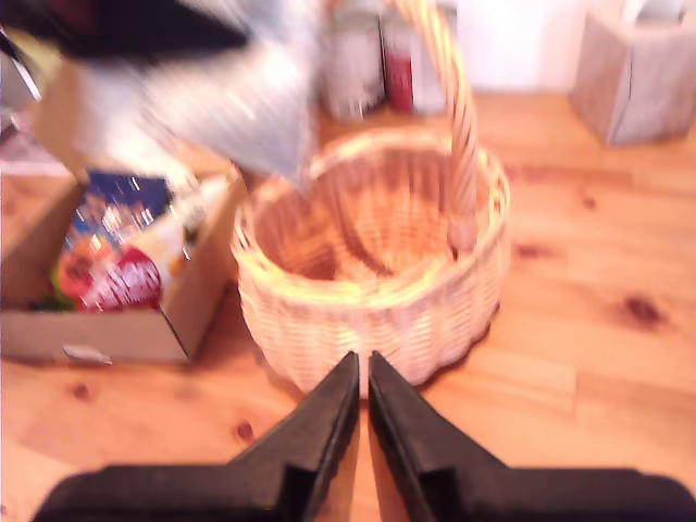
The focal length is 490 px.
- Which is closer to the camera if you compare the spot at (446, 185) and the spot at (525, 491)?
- the spot at (525, 491)
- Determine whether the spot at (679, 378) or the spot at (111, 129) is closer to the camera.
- the spot at (679, 378)
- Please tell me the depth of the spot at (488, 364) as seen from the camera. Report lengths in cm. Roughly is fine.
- around 38 cm
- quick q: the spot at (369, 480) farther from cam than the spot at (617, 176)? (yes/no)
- no
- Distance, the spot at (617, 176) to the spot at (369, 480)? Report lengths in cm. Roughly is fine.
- around 42 cm
